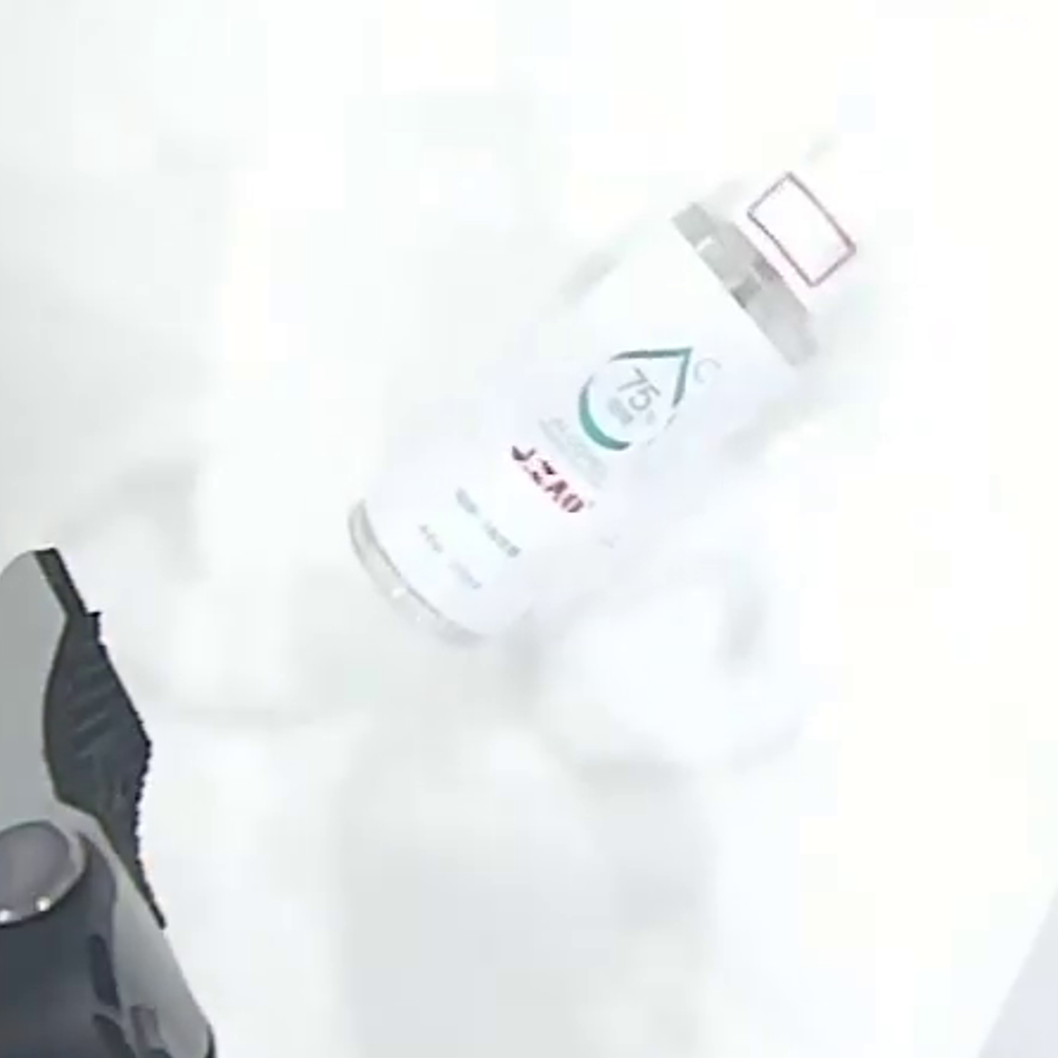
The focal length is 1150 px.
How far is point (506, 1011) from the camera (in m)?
0.29
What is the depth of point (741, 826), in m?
0.28
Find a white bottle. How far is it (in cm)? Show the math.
Location: (696, 328)
Opposite edges: (385, 591), (843, 207)
Span in pixels = sqrt((843 - 385)^2 + (591 - 207)^2) = 598 px
True span: about 10.9 cm
Depth = focal length * true span / span in pixels = 1150 * 10.9 / 598 = 21.0 cm
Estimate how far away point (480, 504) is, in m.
0.21
